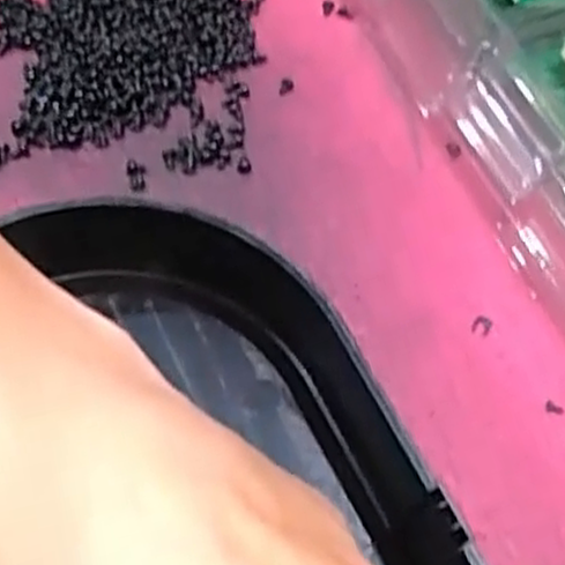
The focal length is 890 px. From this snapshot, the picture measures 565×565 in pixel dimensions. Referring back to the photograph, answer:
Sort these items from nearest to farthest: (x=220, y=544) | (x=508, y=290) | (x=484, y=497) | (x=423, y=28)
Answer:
1. (x=220, y=544)
2. (x=484, y=497)
3. (x=508, y=290)
4. (x=423, y=28)

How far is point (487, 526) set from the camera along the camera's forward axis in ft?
0.881

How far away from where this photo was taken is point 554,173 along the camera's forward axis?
298 mm

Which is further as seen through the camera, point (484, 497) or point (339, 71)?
point (339, 71)

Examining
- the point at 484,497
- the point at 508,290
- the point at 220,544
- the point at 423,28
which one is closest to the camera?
the point at 220,544

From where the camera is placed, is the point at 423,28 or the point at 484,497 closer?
the point at 484,497

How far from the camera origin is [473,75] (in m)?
0.309

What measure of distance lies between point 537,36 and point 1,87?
19.7 cm

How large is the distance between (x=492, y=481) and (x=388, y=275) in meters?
0.073

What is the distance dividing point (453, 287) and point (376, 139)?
6.6cm

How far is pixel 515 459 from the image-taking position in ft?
0.917

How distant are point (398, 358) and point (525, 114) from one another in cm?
9.7

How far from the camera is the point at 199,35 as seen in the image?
33.2 centimetres

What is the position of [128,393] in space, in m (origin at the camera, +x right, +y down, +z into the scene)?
(-0.030, 0.022, 0.179)

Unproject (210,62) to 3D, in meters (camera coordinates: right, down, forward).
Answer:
(-0.027, -0.083, 0.331)

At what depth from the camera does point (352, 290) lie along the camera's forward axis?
11.76 inches

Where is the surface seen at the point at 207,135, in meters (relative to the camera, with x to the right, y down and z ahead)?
(-0.027, -0.053, 0.317)

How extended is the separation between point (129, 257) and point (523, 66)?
6.19 inches

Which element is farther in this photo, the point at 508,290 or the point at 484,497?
the point at 508,290

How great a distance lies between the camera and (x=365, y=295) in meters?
0.298

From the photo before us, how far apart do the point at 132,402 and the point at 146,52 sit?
0.184m

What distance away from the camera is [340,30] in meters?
0.354

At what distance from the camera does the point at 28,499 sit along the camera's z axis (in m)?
0.160
